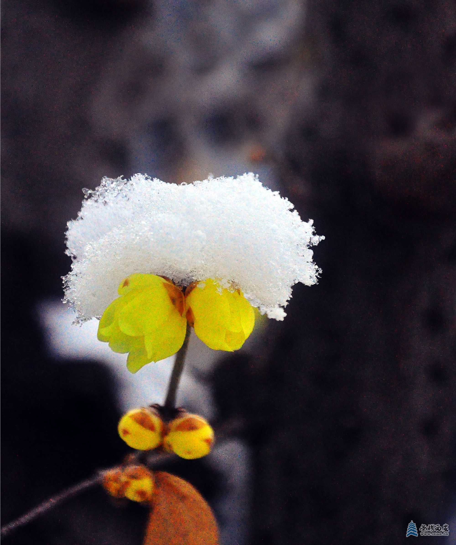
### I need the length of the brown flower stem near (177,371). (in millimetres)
approx. 14 mm

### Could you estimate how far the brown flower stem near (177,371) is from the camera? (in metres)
approx. 0.073 m

